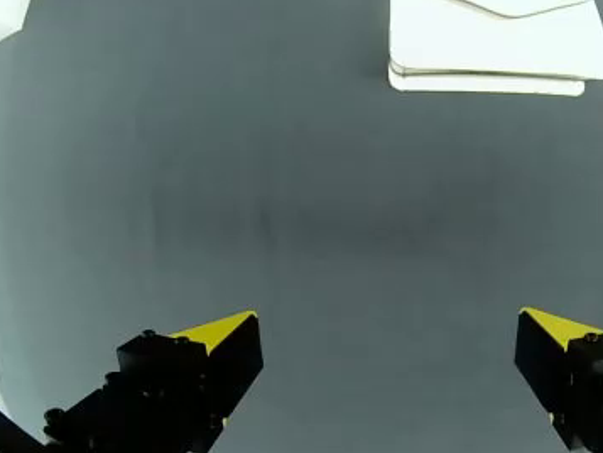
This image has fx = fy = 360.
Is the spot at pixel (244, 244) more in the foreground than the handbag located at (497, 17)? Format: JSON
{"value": false}
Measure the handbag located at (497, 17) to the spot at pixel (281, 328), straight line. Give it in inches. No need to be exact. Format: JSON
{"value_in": 14}
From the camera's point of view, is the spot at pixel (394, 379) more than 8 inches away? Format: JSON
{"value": true}
